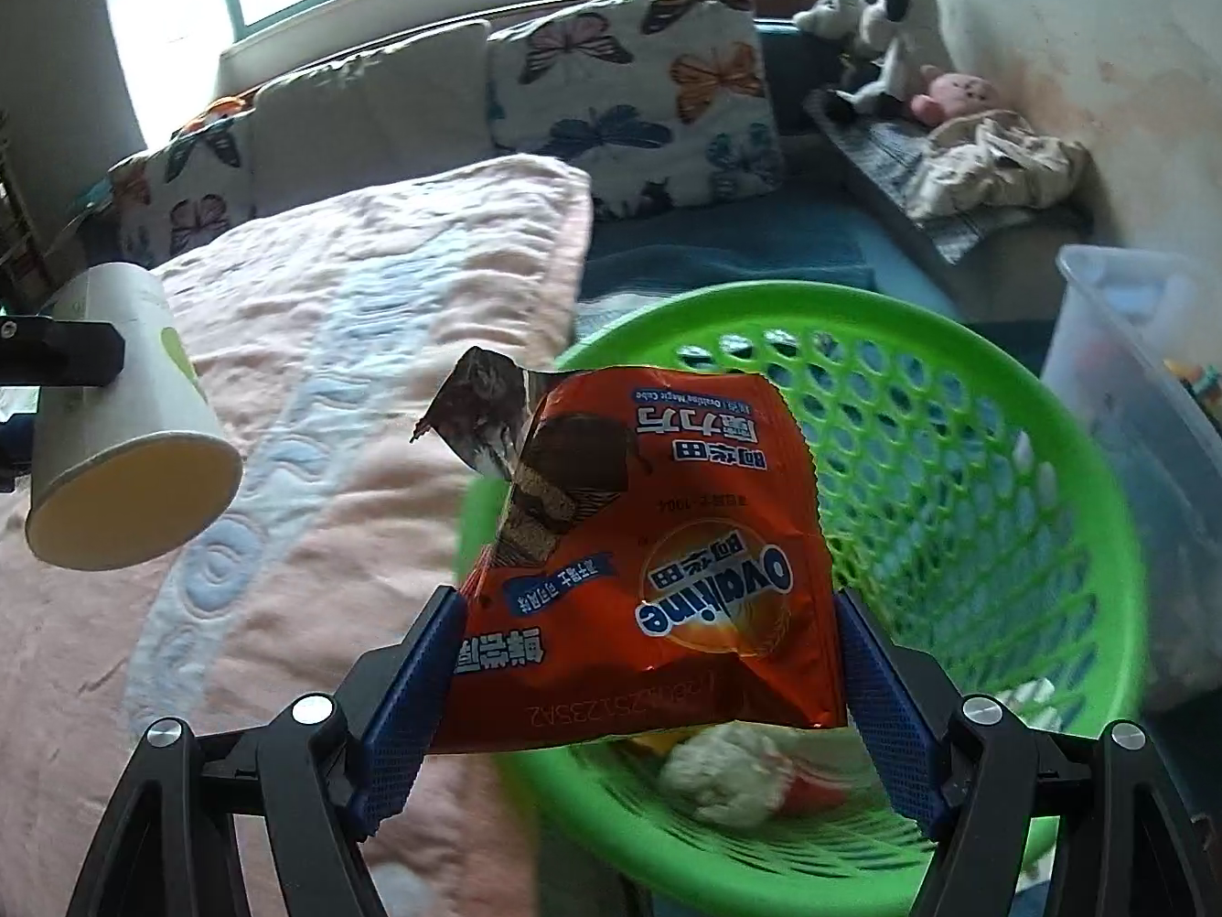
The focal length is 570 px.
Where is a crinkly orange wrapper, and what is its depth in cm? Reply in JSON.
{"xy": [643, 571], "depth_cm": 10.2}
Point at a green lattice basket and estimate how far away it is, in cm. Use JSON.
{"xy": [1090, 571], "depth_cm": 18.3}
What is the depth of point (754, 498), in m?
0.11
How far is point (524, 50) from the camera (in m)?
0.89
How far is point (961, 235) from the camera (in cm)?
68.2
